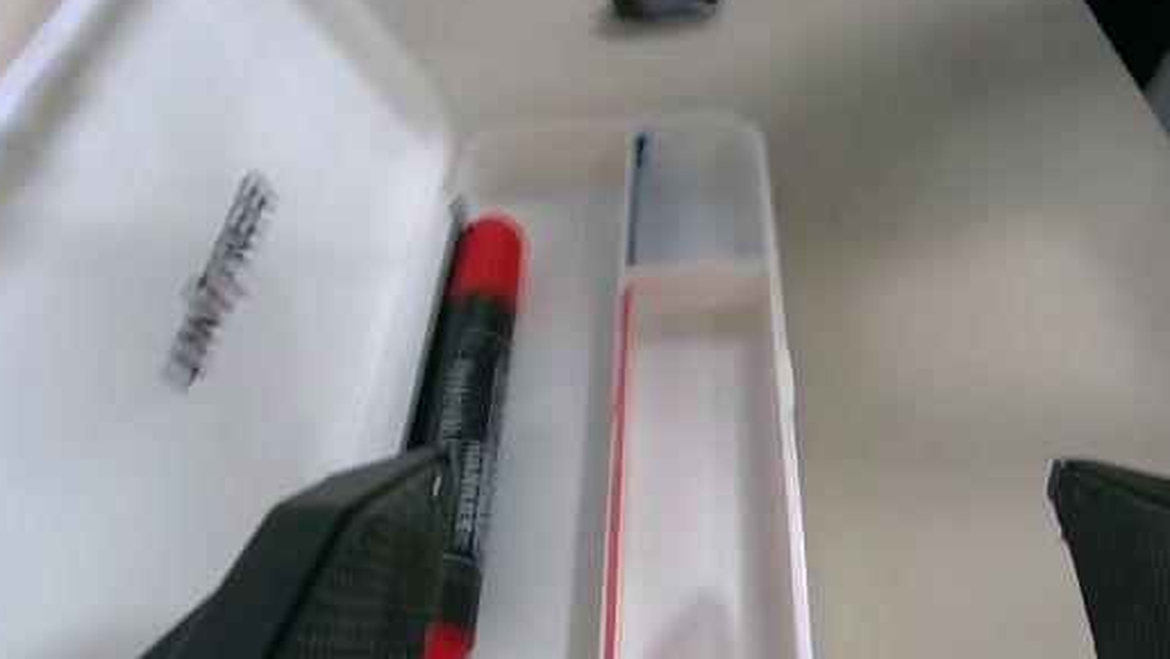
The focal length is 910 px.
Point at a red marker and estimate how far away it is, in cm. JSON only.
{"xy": [462, 405], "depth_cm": 18.6}
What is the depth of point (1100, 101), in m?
0.268
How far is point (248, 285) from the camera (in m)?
0.163
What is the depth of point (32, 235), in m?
0.127
